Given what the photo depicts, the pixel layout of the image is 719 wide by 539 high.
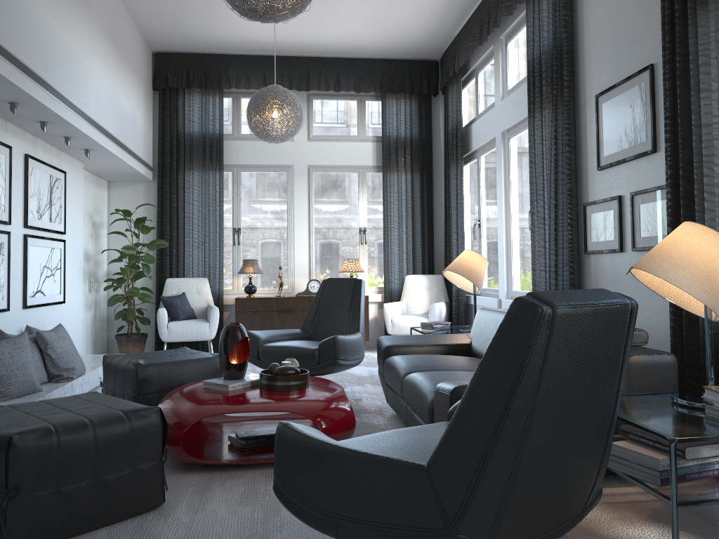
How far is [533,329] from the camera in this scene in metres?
1.27

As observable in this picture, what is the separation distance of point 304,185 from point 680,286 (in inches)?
213

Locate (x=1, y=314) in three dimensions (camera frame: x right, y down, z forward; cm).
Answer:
(-230, 45, 400)

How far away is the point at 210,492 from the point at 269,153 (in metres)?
5.03

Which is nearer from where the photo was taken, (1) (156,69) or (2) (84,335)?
(2) (84,335)

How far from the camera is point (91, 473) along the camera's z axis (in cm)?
210

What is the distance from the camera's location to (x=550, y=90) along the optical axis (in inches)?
167

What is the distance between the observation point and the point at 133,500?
2198 mm

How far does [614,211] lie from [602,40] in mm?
1052

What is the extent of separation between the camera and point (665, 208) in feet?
10.3

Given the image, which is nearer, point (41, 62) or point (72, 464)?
point (72, 464)

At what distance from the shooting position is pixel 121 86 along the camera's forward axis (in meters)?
5.52

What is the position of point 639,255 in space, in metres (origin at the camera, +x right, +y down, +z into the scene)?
(1.52, 0.06, 3.39)

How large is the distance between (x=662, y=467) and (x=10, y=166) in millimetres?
4095

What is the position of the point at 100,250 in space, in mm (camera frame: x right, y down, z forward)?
(-2718, 66, 6518)

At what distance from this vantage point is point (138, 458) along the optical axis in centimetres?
222

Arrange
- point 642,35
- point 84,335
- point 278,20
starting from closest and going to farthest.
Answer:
point 278,20, point 642,35, point 84,335

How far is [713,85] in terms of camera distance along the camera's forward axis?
2628 mm

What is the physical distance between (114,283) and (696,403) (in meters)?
5.49

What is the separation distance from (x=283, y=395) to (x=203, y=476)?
0.48 meters

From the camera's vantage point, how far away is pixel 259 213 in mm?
7018

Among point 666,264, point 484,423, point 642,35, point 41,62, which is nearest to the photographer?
point 484,423
